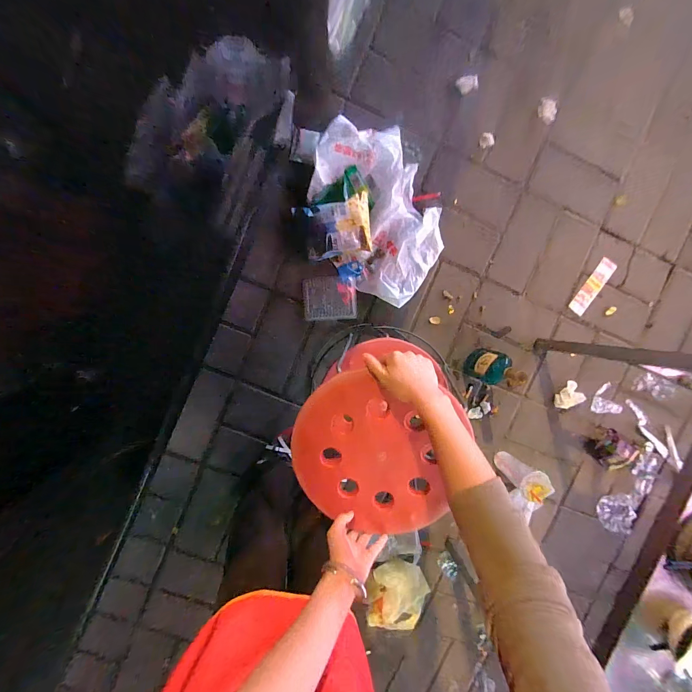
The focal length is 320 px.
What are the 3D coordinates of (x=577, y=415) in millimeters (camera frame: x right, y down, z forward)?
(656, 195, 911)

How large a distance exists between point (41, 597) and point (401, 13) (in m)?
1.324

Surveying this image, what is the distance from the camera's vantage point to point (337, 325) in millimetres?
852

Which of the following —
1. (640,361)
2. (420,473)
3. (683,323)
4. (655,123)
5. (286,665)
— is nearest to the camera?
(286,665)

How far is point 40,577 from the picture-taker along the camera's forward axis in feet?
1.717

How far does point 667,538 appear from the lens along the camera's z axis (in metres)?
0.472

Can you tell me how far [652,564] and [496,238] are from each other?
717 millimetres

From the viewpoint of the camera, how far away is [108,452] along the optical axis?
1.806ft

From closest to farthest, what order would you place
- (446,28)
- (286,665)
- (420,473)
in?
(286,665), (420,473), (446,28)

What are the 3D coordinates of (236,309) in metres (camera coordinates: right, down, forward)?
(-0.276, -0.093, 0.814)

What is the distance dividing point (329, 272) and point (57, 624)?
33.44 inches

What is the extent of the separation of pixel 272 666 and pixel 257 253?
0.744m

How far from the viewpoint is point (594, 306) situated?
36.03 inches

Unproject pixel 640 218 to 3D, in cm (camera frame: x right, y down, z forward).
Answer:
(80.4, -34.9, 88.0)

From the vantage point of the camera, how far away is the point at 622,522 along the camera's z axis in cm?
90.8

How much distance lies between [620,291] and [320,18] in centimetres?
94.8

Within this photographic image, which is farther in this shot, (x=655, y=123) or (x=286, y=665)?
(x=655, y=123)

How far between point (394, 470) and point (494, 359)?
0.434 m

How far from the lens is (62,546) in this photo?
53.4 centimetres

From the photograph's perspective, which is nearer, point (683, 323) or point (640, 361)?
point (640, 361)

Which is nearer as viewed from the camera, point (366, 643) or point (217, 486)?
point (217, 486)

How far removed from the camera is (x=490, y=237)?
84.8 cm

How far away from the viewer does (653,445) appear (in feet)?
2.965
